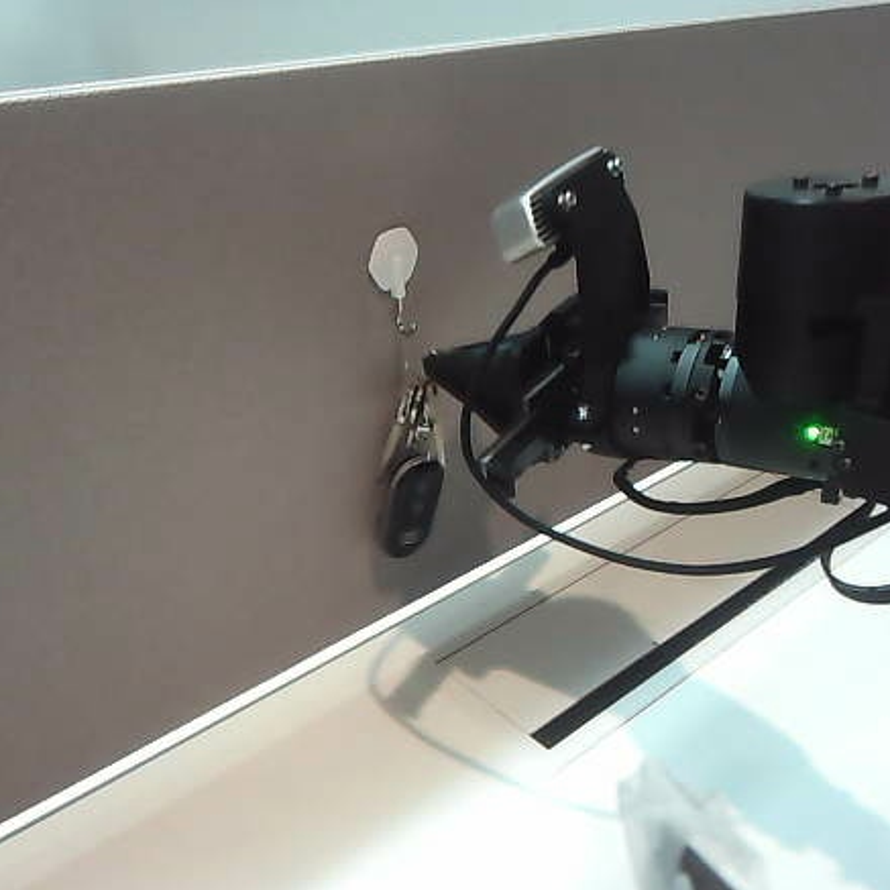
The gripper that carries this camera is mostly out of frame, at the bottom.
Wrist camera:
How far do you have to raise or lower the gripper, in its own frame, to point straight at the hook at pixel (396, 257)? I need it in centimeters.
down 4.3 cm
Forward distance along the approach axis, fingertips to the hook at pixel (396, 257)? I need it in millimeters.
approx. 398 mm
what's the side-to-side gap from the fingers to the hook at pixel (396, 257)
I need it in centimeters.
right 1.7 cm
